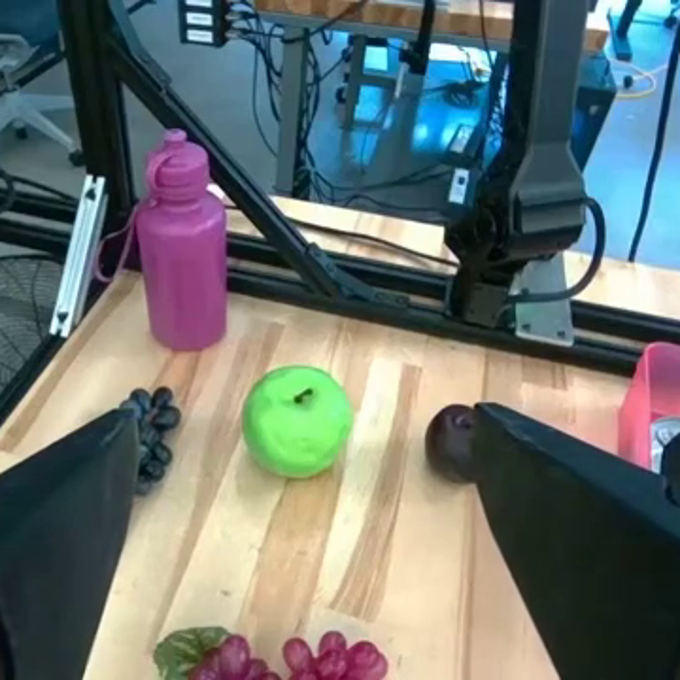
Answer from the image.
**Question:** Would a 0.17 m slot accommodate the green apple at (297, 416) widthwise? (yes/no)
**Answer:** Yes.

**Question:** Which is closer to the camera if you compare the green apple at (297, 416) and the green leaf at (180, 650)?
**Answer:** The green leaf.

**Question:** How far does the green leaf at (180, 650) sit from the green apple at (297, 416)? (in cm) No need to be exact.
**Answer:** Approximately 16 cm.

